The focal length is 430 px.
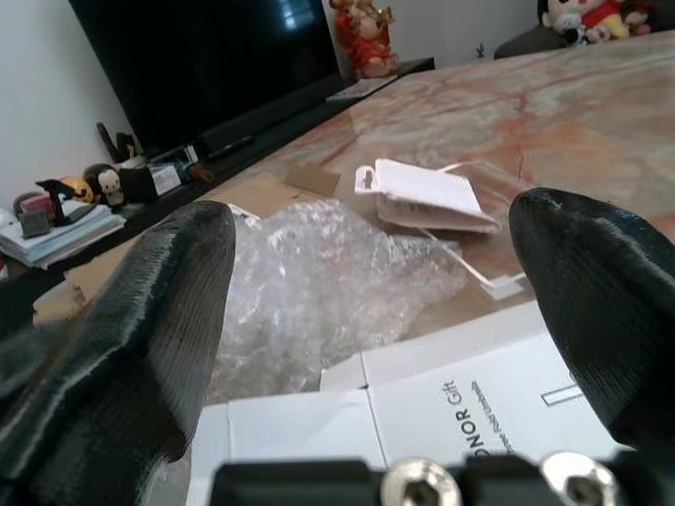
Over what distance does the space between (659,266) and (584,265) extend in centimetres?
1.2

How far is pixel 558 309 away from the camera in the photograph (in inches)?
3.28

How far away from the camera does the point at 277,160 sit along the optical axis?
61.2cm

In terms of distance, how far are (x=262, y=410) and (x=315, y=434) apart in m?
0.022

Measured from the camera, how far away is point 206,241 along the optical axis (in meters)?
0.078

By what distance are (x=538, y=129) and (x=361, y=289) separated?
0.341m

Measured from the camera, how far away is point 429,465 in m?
0.056

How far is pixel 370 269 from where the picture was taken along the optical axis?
0.220 metres

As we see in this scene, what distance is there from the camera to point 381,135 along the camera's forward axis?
1.928 feet

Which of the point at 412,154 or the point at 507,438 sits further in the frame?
the point at 412,154

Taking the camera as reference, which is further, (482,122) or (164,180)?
(164,180)

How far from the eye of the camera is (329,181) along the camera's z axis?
46.3 cm

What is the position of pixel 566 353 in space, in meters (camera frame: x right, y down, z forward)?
(0.044, 0.020, 0.082)

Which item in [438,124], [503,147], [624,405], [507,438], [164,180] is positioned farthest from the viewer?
[164,180]

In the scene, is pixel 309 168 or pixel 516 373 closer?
pixel 516 373

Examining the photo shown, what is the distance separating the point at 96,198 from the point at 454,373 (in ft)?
3.327

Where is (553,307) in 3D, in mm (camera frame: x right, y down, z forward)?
(43, 11, 85)

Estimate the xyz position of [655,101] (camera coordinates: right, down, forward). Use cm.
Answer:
(32.4, -15.3, 43.6)

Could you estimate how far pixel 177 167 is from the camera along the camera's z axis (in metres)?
1.005

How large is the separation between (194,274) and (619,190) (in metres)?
0.327

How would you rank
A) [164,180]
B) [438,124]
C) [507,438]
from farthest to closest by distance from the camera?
[164,180], [438,124], [507,438]

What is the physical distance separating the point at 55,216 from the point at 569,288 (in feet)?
3.518

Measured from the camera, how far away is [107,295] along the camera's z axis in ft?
0.201
